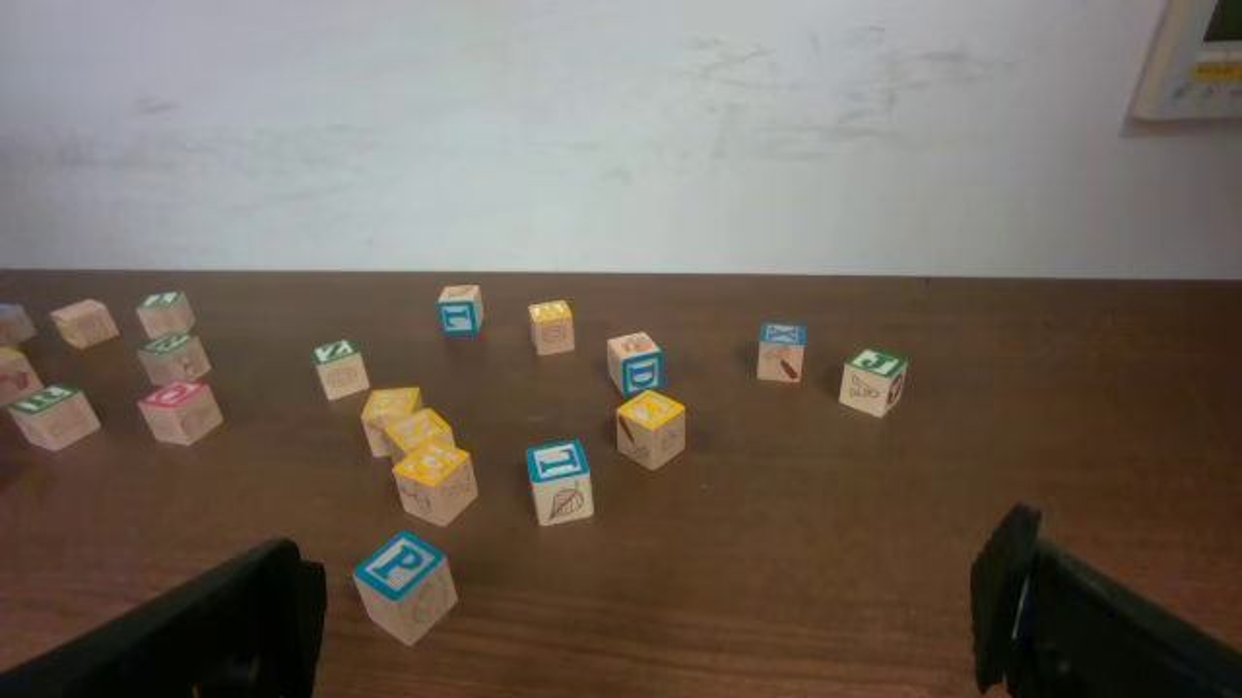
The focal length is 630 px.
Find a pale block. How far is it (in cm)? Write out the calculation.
Position in the image: (402, 580)
Opposite edges: (371, 616), (444, 558)
Apparent size = √((444 - 371)² + (616 - 558)²) = 93 px
Actual size ≈ 4.1 cm
Distance from the camera = focal length · actual size / apparent size = 630 · 4.1 / 93 = 27.8 cm
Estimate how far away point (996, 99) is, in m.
0.510
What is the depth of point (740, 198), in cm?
58.1
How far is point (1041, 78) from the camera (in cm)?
49.7
